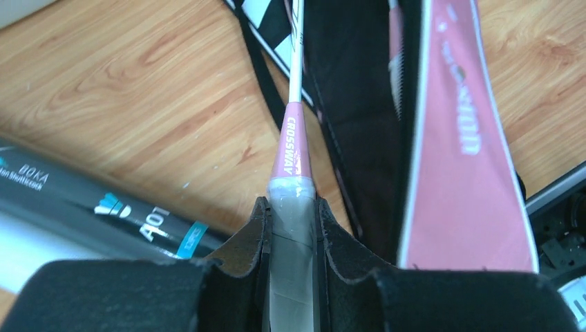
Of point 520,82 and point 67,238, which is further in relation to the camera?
point 520,82

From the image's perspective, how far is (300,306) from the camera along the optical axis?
116mm

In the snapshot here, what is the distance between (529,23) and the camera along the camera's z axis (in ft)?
1.076

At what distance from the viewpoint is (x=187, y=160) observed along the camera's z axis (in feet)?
1.075

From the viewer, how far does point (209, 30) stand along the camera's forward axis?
0.339m

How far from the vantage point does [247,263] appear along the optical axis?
0.237 feet

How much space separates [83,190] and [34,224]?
0.061 meters

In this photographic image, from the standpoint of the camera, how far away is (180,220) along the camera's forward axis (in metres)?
0.271

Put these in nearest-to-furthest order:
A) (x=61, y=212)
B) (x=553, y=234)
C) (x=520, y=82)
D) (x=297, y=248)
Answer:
1. (x=297, y=248)
2. (x=61, y=212)
3. (x=553, y=234)
4. (x=520, y=82)

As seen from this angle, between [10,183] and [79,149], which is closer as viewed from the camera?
[10,183]

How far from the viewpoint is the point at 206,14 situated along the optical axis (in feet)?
1.116

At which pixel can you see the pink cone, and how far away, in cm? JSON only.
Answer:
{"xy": [289, 146], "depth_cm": 13.5}

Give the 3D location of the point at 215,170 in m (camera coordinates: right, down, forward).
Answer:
(-0.090, 0.002, 0.326)

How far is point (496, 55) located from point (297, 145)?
31.3 centimetres

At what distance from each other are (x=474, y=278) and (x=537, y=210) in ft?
1.172

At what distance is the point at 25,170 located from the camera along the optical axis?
268 millimetres

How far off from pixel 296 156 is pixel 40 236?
28.7cm

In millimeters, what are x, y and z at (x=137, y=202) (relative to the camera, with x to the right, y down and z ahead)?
(-148, 31, 273)
